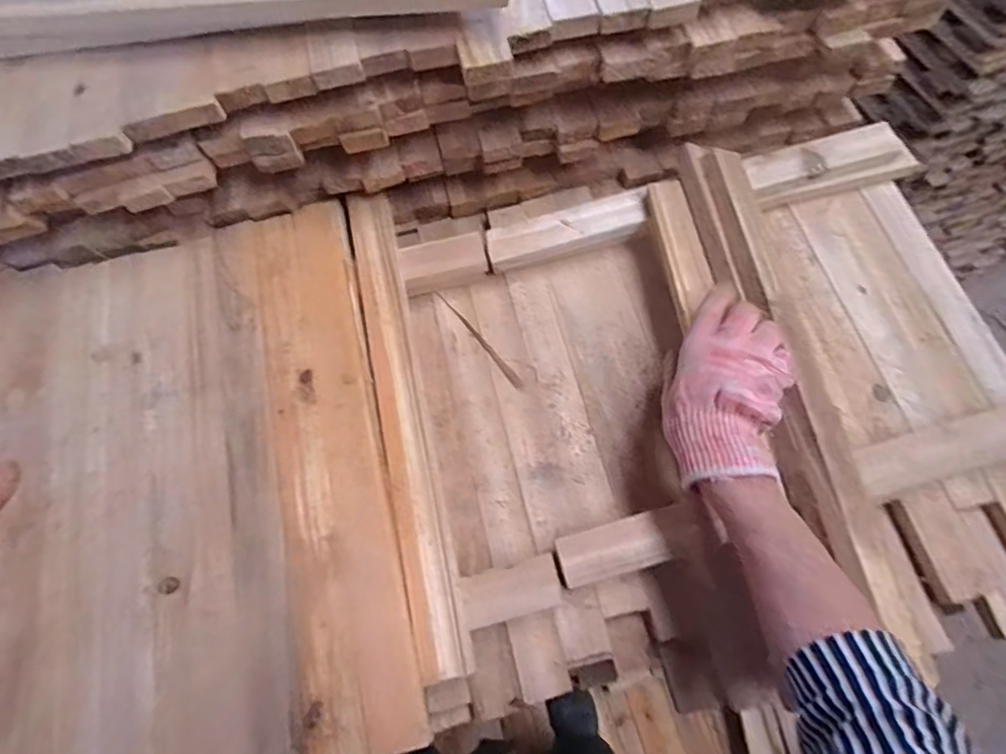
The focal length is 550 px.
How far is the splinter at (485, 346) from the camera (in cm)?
58.8
